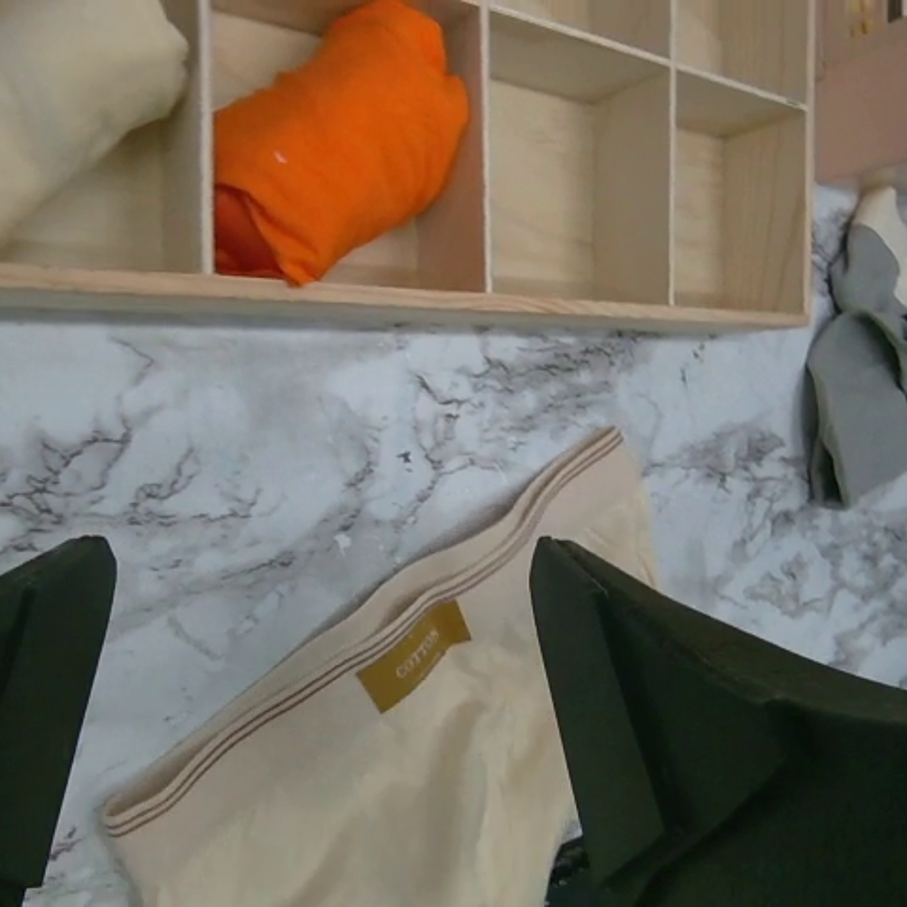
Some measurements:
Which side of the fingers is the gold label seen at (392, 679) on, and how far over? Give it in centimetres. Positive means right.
2.3

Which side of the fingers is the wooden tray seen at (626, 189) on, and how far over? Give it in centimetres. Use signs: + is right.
13.7

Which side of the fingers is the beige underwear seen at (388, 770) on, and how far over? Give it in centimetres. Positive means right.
2.2

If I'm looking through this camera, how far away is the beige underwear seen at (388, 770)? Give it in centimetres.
33.1

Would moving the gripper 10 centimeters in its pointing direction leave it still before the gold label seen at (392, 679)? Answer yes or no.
no

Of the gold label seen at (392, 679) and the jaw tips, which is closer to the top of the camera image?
the jaw tips

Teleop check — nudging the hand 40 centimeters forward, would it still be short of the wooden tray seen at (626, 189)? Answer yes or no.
no

